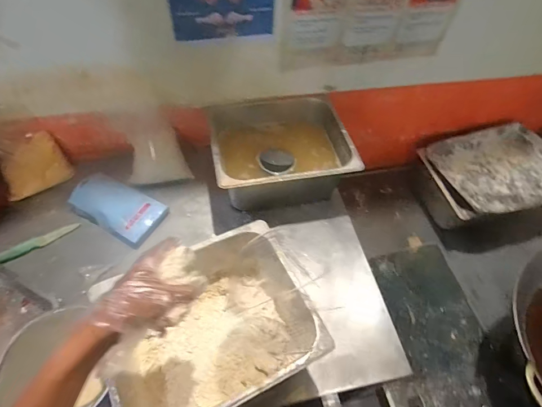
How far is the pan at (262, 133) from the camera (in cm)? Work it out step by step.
Endpoints: (214, 173), (358, 153)
Actual span ≈ 36.5 cm
Span in the image = √((358 − 214)² + (173 − 153)²) = 145 px
Focal length ≈ 340 px
Distance = focal length × actual span / span in the image = 340 × 36.5 / 145 = 85.6 cm
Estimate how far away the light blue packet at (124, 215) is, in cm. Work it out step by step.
Endpoints: (78, 183), (154, 229)
Actual span ≈ 21.3 cm
Span in the image = √((154 − 78)² + (229 − 183)²) = 89 px
Distance = focal length × actual span / span in the image = 340 × 21.3 / 89 = 81.4 cm
